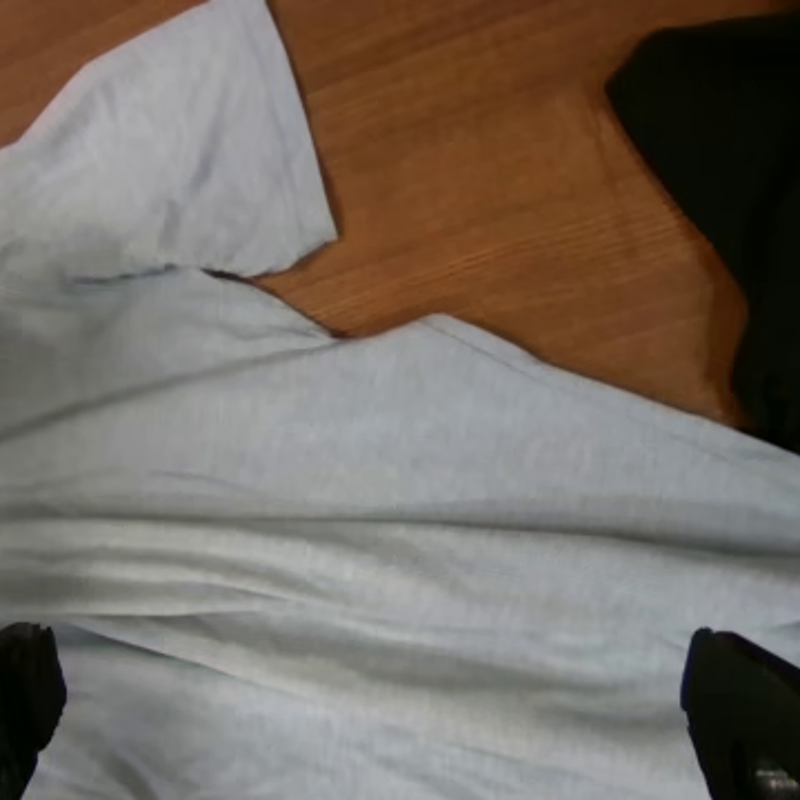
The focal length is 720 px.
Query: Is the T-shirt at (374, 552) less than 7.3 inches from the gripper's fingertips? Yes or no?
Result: no
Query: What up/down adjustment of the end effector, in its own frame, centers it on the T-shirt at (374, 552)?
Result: down 5.4 inches
